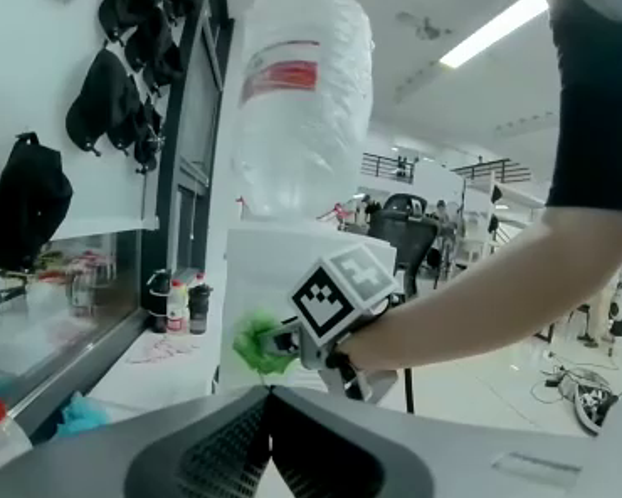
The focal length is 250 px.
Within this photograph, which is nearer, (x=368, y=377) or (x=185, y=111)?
(x=368, y=377)

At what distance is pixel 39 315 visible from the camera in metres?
0.444

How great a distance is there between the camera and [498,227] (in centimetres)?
368.5

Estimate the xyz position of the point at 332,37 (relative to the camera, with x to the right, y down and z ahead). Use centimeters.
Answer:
(4.8, -36.1, 36.9)

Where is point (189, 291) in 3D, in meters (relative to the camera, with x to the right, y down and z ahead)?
(-0.478, 0.170, 0.910)

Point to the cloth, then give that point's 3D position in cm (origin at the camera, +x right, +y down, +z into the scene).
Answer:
(264, 342), at (-6.1, 12.8, 32.8)

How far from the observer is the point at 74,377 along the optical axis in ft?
1.328

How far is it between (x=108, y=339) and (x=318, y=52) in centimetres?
93.5

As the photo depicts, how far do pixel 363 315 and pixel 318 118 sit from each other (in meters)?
0.302

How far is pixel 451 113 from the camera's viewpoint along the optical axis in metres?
3.659

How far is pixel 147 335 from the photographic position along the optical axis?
29.77 inches

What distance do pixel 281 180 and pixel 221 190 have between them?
169.7 centimetres

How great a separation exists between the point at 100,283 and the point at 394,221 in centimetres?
160.6

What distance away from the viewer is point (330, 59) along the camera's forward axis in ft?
1.217

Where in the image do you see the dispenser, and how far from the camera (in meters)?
(276, 278), 0.367 meters

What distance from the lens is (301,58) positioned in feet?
1.189

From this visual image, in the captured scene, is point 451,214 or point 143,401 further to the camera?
point 451,214

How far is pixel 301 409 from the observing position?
0.082 metres

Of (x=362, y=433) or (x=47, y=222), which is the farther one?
(x=47, y=222)
